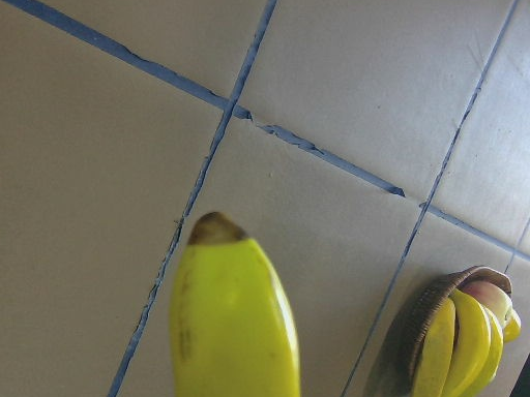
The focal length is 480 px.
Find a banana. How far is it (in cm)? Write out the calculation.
Location: (232, 328)
Endpoints: (170, 323), (292, 318)
Span in pixels = sqrt((292 - 170)^2 + (323 - 318)^2) = 122 px
Real span ≈ 3.5 cm
Distance = focal length * real span / span in pixels = 480 * 3.5 / 122 = 13.8 cm
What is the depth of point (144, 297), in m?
0.421
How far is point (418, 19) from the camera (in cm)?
53.4
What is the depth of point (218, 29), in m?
0.387
